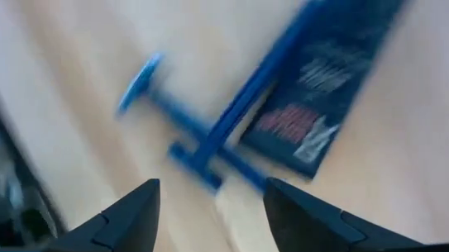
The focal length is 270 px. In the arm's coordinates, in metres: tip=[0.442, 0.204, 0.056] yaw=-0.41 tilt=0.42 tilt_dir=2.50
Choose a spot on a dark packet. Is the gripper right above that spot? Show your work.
Dark packet: pixel (291, 131)
Where the gripper would land: (250, 156)
Gap right in the image ≈ 0.023 m
Gap up in the image ≈ 0.018 m
Image right, in the arm's axes = (cos(yaw), sin(yaw)) = (cos(-0.41), sin(-0.41)) = (0.917, -0.399)
Image up, in the arm's axes = (-sin(yaw), cos(yaw)) = (0.399, 0.917)
Move = gap right × image right + gap up × image up = 0.023 × (0.917, -0.399) + 0.018 × (0.399, 0.917) = (0.028, 0.007) m
New position = tip + move = (0.442, 0.204) + (0.028, 0.007) = (0.470, 0.211) m
Length of the move = √(0.028² + 0.007²) = 0.029 m
Lined up (within 0.02 m)? 0.029 ≥ 0.02, so no
